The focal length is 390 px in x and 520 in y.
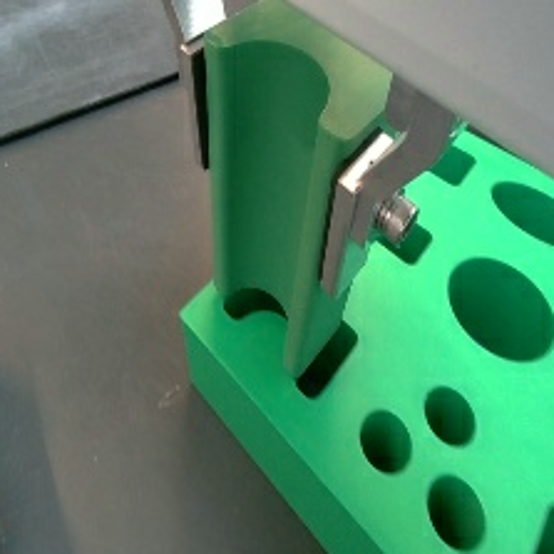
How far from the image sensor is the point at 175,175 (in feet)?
1.10

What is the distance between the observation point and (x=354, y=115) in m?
0.12

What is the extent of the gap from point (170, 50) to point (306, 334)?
34.5 centimetres

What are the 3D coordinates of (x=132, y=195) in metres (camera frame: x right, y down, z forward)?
(-0.121, -0.052, 0.318)

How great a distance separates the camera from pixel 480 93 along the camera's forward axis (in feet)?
0.22

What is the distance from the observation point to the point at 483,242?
23.2cm

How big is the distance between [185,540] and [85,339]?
0.12 metres

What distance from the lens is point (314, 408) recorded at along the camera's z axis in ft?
0.57

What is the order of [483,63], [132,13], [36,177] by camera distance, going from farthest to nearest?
[132,13] > [36,177] > [483,63]

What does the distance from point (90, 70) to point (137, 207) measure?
0.493 feet

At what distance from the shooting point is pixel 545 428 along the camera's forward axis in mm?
173

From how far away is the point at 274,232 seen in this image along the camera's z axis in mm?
177

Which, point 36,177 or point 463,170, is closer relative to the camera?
point 463,170

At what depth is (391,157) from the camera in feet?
0.34

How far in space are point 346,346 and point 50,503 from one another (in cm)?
16.5

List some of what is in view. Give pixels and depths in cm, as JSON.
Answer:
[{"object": "board", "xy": [418, 336], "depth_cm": 19.5}]

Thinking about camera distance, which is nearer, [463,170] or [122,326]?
[122,326]

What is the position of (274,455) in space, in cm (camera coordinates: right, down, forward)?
(-0.1, 6.4, 18.4)
